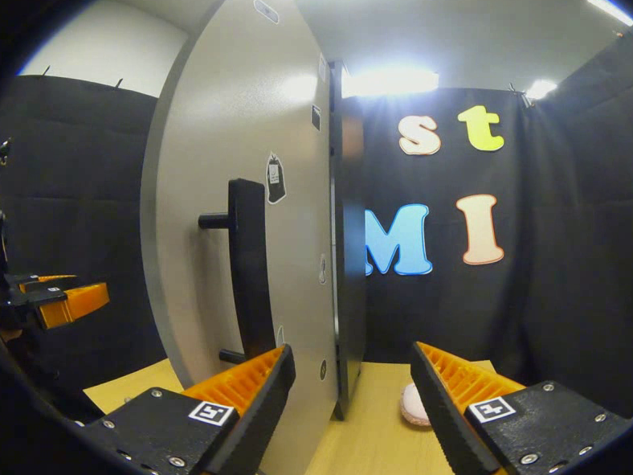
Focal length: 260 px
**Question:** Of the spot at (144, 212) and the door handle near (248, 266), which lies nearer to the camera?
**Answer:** spot at (144, 212)

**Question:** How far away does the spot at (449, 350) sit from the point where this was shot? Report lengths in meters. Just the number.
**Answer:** 0.802

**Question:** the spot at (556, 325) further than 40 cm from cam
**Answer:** yep

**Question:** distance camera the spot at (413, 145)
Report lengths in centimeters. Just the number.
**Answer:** 96.8

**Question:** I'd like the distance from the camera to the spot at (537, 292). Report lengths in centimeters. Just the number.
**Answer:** 67.2

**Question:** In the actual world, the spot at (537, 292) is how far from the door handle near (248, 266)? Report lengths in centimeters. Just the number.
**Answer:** 101.5

